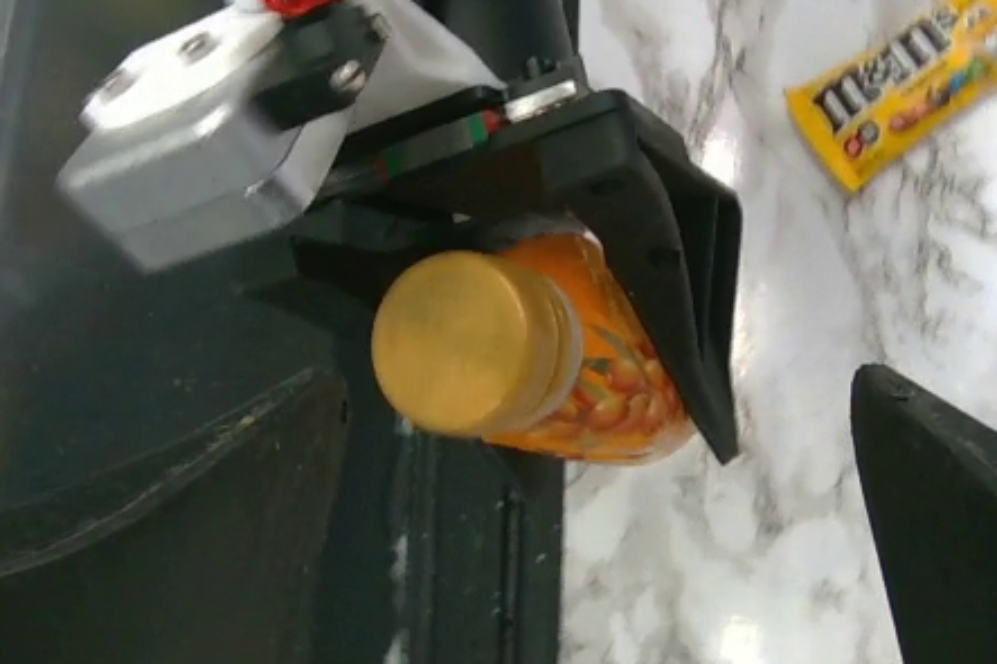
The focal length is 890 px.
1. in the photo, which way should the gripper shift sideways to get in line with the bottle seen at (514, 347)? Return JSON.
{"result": "left"}
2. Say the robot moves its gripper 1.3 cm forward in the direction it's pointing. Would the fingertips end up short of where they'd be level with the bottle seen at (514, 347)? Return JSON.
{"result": true}
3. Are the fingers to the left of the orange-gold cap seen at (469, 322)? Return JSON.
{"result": false}
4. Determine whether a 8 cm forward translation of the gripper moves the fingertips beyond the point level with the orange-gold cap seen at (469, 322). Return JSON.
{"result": true}
